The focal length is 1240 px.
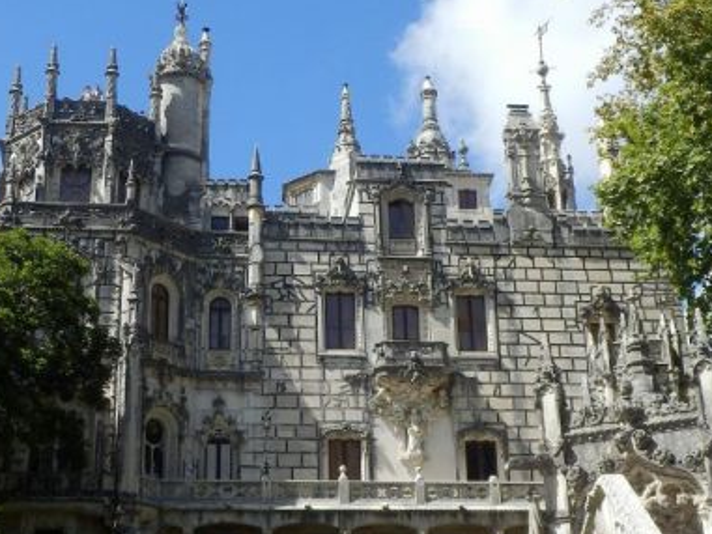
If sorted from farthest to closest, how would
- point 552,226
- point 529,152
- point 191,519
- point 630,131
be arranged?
point 529,152
point 552,226
point 191,519
point 630,131

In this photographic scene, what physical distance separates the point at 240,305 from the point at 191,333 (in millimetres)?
1749

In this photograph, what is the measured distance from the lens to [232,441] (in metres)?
35.7

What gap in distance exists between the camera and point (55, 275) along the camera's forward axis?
29475 mm

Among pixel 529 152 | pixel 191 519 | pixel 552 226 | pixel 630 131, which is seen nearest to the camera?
pixel 630 131

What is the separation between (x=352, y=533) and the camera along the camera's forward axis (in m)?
33.7

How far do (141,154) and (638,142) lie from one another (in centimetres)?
1710

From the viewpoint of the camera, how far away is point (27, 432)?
92.9 feet

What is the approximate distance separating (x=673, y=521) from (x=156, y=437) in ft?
47.2

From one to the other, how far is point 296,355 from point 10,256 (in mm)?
10005

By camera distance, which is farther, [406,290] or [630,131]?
[406,290]

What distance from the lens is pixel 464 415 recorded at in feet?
119

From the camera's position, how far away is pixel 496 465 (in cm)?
3612

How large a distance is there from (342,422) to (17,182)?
1214 cm

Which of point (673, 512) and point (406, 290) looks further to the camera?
point (406, 290)

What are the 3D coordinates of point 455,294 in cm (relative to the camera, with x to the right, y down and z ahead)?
(302, 83, 3807)

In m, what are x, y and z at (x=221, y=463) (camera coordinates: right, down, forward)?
(-3.86, 5.65, 35.58)

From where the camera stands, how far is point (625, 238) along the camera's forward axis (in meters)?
27.9

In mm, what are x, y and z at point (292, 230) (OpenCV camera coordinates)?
(-1974, -1131, 38433)

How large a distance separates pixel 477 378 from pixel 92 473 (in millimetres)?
11697

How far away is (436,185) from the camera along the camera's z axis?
129 feet

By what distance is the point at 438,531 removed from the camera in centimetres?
3366

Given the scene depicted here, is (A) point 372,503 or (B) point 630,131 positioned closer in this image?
(B) point 630,131
